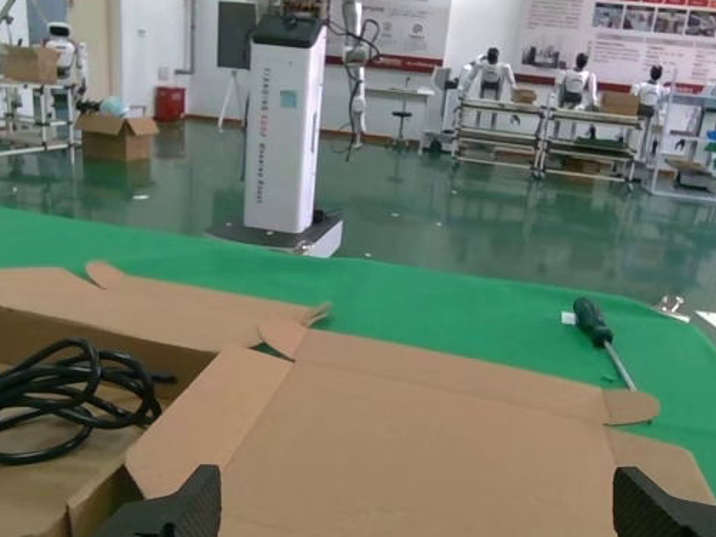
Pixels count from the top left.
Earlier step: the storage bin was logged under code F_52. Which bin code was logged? F_52
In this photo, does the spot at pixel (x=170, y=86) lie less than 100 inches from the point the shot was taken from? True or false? false
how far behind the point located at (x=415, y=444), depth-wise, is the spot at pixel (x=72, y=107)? 185.9 inches
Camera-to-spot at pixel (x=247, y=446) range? 14.5 inches
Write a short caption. An open cardboard box with a black cable on a green cloth in a robotics workspace.
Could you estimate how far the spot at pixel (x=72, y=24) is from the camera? 220.1 inches
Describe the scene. An open cardboard box holding a coiled black cable sits on a green-covered surface, with a screwdriver lying to the right. Behind it is a large room with a shiny green floor, a tall white machine, and humanoid robots near shelves. Posters hang on the far wall.
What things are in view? An open cardboard box with a black cable, a screwdriver, a green cloth, a tall white machine, shelves, and several robots in the background.
